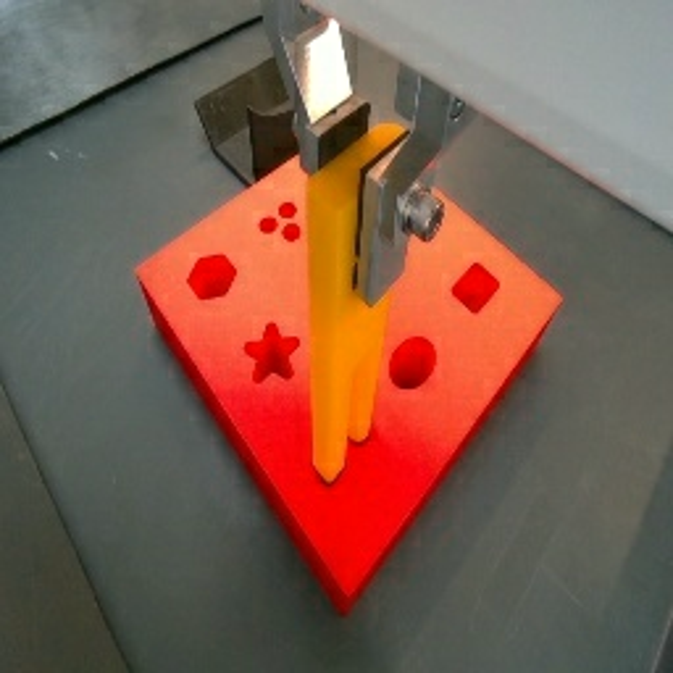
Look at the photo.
the bar seen at 337,319 camera range - 5.9 in.
the red block seen at 395,461 camera range - 9.6 in.
point 529,529 camera range - 10.9 in.
